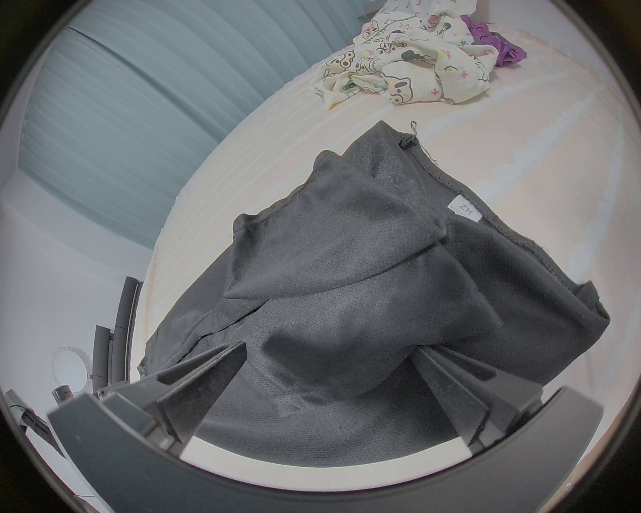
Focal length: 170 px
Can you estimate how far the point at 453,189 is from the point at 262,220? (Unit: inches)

Roughly 6 in in a straight line.

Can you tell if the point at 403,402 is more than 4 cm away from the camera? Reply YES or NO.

YES

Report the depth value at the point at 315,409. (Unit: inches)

The point at 315,409 sits about 3 in away.

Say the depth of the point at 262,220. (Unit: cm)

Close to 17 cm.

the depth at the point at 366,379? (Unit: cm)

Around 8 cm.

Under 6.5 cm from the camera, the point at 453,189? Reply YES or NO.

NO

